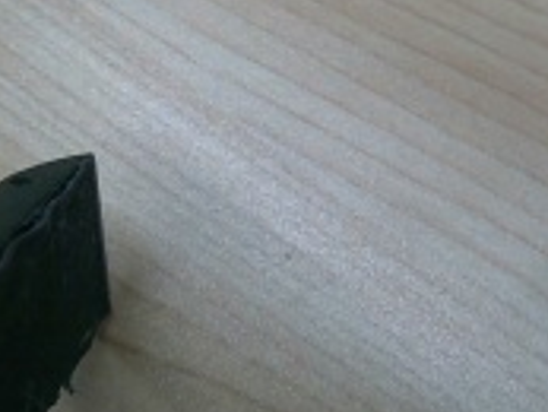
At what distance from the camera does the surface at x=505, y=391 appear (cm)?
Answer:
9.4
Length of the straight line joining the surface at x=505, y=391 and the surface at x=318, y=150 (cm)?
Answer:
4.4
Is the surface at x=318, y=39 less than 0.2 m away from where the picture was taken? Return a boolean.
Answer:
true
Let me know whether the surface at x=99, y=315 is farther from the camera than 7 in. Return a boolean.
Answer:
false
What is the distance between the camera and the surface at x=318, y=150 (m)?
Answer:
0.109
